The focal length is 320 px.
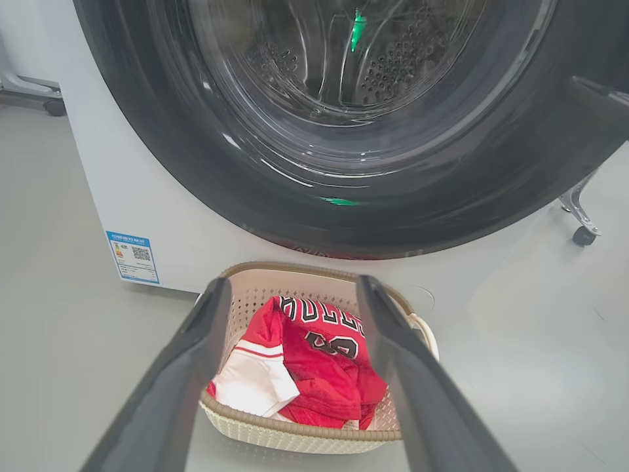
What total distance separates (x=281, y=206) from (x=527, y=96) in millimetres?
247

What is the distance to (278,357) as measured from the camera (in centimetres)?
36.1

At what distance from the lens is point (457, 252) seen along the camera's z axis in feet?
1.434

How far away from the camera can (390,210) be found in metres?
0.352

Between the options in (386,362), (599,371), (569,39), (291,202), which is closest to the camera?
(386,362)

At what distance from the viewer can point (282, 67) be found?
1.120ft

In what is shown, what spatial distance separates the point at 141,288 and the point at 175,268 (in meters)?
0.099

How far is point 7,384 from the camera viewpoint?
0.382 m

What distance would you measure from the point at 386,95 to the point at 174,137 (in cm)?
22.7

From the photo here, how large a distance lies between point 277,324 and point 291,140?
0.693ft

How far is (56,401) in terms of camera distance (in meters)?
0.383

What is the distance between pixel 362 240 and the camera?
0.377 m

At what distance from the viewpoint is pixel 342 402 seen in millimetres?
378

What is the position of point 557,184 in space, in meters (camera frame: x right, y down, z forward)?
(0.234, -0.049, 0.324)

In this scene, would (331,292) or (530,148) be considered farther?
(331,292)

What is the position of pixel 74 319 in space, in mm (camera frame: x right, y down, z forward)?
(-366, 129, 466)

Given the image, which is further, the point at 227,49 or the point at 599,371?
the point at 599,371

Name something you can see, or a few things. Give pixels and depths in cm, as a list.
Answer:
- washing machine (164,196): 40.0 cm
